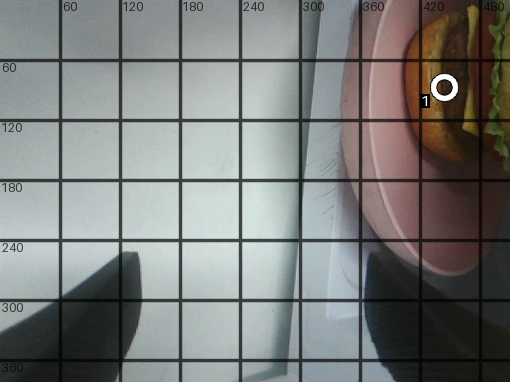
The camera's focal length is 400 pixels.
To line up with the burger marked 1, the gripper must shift right.
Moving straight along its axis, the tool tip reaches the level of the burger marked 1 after 0.168 m.
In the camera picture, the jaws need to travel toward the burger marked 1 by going up.
